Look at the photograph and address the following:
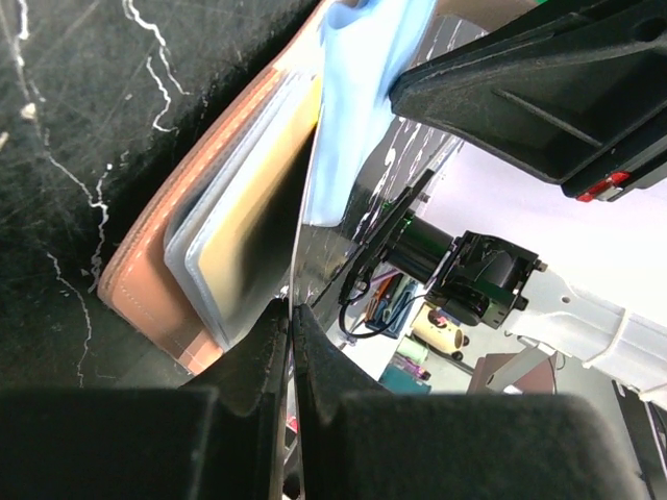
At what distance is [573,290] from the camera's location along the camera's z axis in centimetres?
44.9

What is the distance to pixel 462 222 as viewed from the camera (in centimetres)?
81.2

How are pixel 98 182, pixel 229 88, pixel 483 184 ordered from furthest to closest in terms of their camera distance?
pixel 483 184 > pixel 229 88 > pixel 98 182

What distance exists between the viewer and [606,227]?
696 millimetres

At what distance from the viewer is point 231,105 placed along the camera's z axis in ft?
0.293

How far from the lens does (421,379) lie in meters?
2.923

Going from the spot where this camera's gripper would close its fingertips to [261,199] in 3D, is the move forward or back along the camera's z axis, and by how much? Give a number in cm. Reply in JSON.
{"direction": "back", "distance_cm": 4.2}

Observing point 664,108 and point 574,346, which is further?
point 574,346

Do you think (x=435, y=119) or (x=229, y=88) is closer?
(x=229, y=88)

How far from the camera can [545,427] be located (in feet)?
0.108

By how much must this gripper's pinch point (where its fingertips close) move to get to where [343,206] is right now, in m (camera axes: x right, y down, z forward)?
(0.019, -0.037, 0.036)

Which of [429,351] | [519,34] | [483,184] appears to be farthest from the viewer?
[429,351]

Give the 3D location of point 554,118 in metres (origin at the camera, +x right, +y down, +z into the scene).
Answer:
(0.084, -0.050, 0.178)

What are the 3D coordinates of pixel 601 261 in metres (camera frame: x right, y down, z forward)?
(0.412, 0.019, 0.726)

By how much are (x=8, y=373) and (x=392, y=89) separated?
15.3cm

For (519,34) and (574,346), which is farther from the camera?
(574,346)

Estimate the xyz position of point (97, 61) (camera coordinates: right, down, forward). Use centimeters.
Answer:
(-3.3, -2.6, 6.1)

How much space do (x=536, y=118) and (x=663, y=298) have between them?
671mm

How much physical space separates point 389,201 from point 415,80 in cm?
22.9

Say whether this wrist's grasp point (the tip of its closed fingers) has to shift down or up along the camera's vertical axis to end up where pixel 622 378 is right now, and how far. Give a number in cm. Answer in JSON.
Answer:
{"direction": "down", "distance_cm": 9.9}

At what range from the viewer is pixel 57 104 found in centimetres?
5.9

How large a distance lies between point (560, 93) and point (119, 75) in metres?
0.162

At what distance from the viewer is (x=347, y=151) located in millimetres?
152

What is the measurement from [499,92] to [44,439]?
0.586 feet

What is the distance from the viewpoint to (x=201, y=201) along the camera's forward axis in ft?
0.275

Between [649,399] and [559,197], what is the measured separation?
13.87 inches

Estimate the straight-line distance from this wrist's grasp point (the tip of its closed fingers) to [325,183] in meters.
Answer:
0.046
